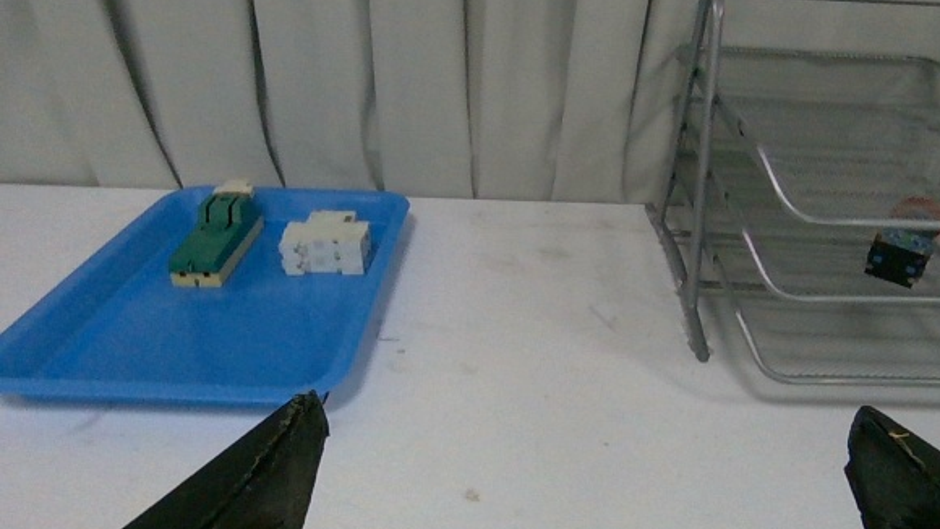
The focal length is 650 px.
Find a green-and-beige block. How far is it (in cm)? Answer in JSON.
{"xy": [213, 240], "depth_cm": 60.9}
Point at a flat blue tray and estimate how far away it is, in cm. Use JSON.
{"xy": [146, 338], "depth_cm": 53.1}
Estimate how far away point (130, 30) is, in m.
0.652
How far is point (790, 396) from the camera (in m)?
0.491
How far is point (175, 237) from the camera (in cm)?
66.7
